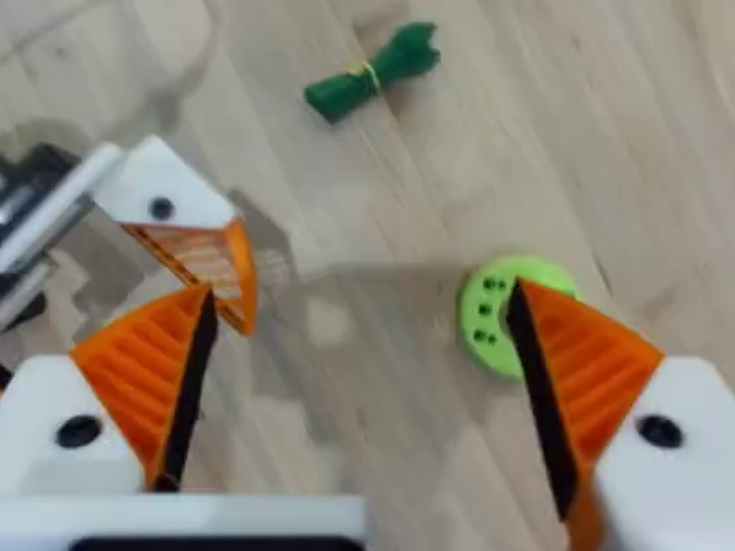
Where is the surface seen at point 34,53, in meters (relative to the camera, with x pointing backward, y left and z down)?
(-0.432, 0.241, -0.160)

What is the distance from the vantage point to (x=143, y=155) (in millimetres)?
263

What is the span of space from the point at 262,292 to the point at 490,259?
0.560 ft

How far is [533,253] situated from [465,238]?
52 millimetres

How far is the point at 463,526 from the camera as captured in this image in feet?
1.508

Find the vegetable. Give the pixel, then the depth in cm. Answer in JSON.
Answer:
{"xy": [372, 73], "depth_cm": 42.6}

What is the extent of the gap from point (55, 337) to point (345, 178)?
245 mm

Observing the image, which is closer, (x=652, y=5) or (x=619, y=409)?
(x=619, y=409)

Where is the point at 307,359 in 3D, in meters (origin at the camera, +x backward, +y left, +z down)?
(-0.451, 0.045, 0.062)

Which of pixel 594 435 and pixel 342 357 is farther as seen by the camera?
pixel 342 357

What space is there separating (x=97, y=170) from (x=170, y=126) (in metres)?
0.202

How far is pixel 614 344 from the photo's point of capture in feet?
0.453

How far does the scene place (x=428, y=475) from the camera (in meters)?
0.458

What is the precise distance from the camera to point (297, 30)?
0.442 metres

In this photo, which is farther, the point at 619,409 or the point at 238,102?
the point at 238,102

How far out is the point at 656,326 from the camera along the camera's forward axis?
0.463 metres

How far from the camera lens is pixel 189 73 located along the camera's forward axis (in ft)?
1.439

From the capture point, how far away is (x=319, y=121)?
446 millimetres
